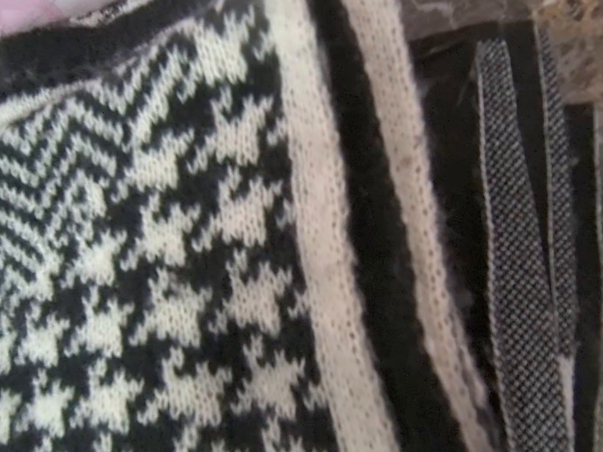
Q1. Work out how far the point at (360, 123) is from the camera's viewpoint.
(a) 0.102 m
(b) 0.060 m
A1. a

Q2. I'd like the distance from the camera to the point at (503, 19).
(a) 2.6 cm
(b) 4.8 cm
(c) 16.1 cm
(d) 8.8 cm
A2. c

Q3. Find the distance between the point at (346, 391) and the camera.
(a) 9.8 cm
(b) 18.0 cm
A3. a

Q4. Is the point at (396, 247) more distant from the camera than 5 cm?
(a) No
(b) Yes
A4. b

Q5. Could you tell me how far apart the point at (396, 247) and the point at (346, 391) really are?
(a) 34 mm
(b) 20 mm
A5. a

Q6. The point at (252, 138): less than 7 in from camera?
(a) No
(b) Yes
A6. b

